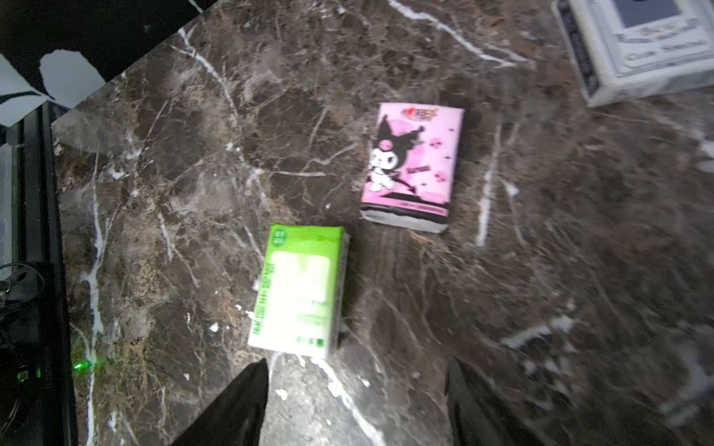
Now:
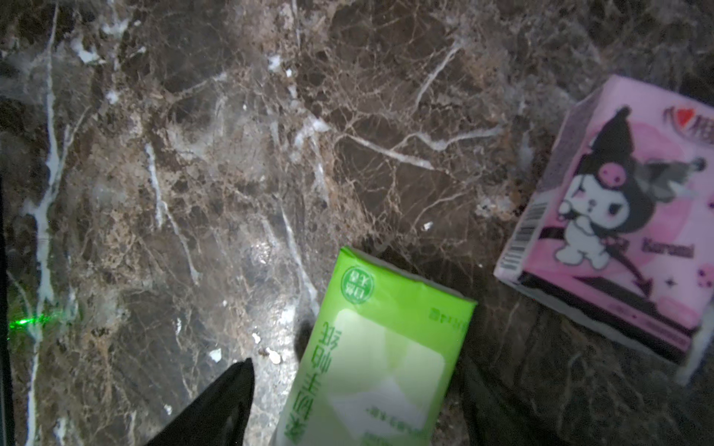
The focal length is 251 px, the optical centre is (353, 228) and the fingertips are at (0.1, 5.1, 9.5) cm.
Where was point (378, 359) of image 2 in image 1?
[296, 270]
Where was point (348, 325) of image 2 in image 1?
[277, 259]
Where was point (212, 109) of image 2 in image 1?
[196, 181]
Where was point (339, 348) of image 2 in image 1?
[275, 272]
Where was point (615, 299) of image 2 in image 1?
[401, 200]
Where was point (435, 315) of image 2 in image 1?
[320, 238]
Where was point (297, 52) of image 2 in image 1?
[241, 137]
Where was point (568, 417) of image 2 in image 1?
[427, 287]
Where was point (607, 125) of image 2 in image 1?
[380, 124]
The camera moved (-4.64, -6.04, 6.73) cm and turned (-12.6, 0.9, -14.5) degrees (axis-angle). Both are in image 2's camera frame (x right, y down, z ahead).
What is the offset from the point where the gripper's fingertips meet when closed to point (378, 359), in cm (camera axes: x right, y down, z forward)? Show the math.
In image 1: (296, 270)
Lens distortion: small
Without the rotation = (296, 270) rotated by (12.6, -0.9, 14.5) degrees = (290, 199)
Shift in y = 199 - 359 = -160 px
Pixels from centre = 199 - 228 = -29 px
Depth = (focal length × move down - pixels from centre × move ahead) / shift = (251 × (-6.04) - (-29) × 6.73) / (-160) = (-1516.04 - (-195.17)) / (-160) = -1320.87 / (-160) = 8.3 cm
Right of the camera ≈ 0.8 cm
Down from the camera ≈ 4.0 cm
From the fingertips = (right, down, depth) - fingertips = (0.8, 4.0, 8.3) - (0.1, 5.1, 9.5) = (0.7, -1.1, -1.2) cm
Between the fingers? maybe
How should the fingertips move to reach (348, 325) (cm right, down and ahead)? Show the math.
In image 1: (277, 259)
Lens distortion: small
Without the rotation = (277, 259) rotated by (12.6, -0.9, 14.5) degrees = (274, 183)
Shift in y = 183 - 325 = -142 px
Pixels from centre = 183 - 228 = -45 px
Depth = (focal length × move down - pixels from centre × move ahead) / shift = (251 × (-6.04) - (-45) × 6.73) / (-142) = (-1516.04 - (-302.85)) / (-142) = -1213.19 / (-142) = 8.5 cm
Right of the camera ≈ -0.2 cm
Down from the camera ≈ 3.1 cm
From the fingertips = (right, down, depth) - fingertips = (-0.2, 3.1, 8.5) - (0.1, 5.1, 9.5) = (-0.3, -2.0, -1.0) cm
Between the fingers? no
